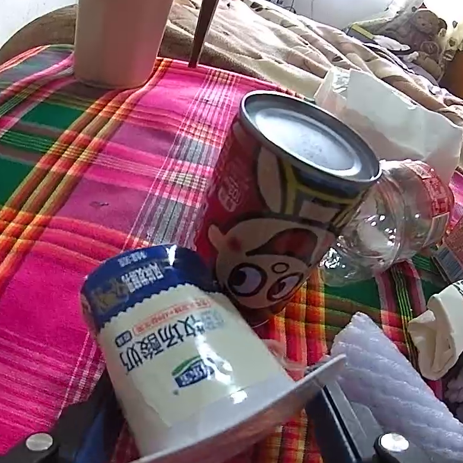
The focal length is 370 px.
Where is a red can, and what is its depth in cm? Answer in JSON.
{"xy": [280, 212], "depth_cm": 10.3}
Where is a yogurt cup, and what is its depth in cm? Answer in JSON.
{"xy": [185, 354], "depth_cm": 8.9}
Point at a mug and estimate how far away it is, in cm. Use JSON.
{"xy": [119, 22], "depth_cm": 22.3}
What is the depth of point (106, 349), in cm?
9.9
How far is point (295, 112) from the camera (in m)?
0.115
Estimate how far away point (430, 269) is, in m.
0.226
